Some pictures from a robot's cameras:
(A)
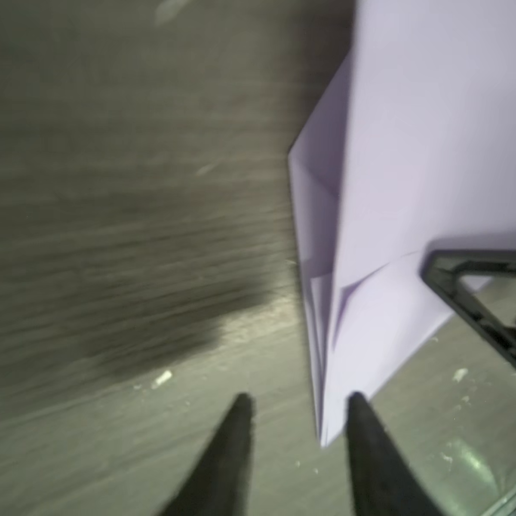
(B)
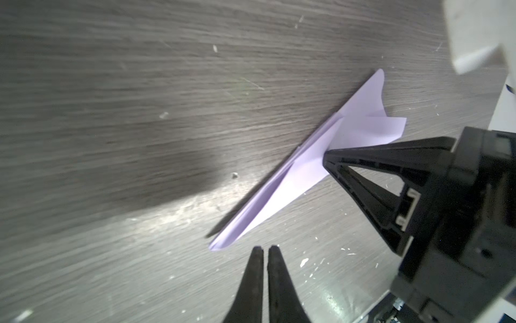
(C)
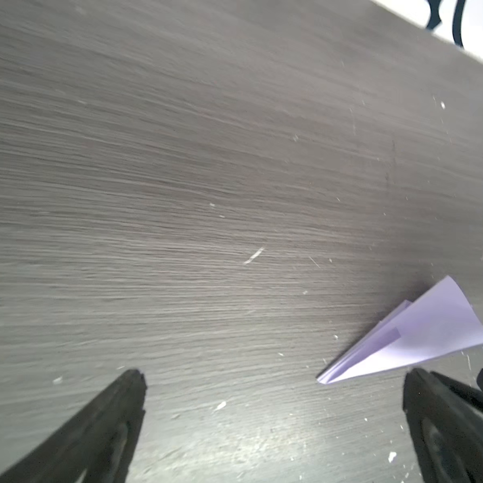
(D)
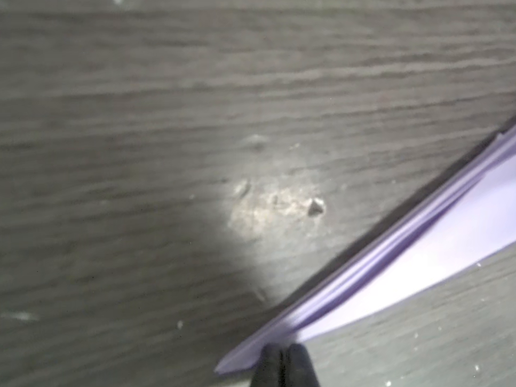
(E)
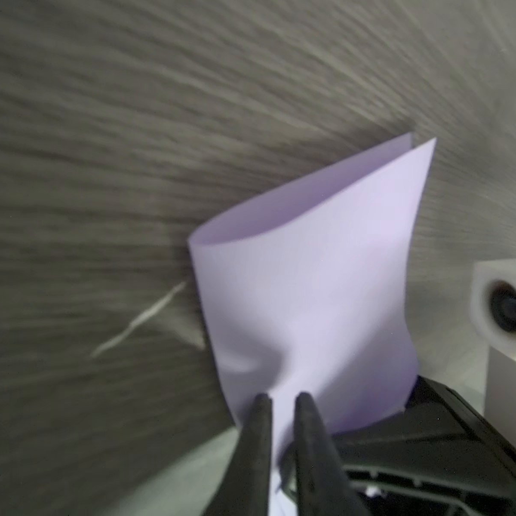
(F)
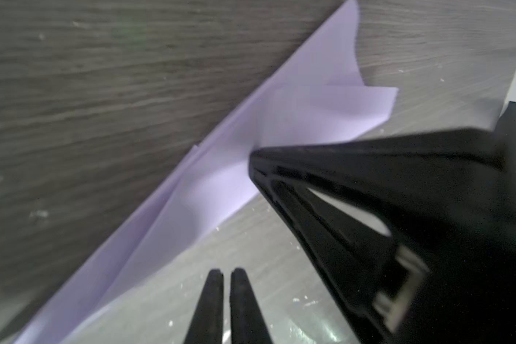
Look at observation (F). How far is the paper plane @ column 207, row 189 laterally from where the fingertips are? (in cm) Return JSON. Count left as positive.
{"left_cm": 0.6}
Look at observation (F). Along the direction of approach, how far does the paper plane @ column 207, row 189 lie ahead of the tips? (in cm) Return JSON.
{"result_cm": 2.8}
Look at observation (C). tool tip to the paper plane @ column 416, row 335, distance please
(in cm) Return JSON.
{"result_cm": 28.1}
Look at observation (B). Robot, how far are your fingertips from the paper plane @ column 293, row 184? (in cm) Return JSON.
{"result_cm": 6.8}
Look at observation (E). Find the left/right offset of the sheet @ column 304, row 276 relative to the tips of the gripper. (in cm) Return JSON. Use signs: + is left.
{"left_cm": -0.9}
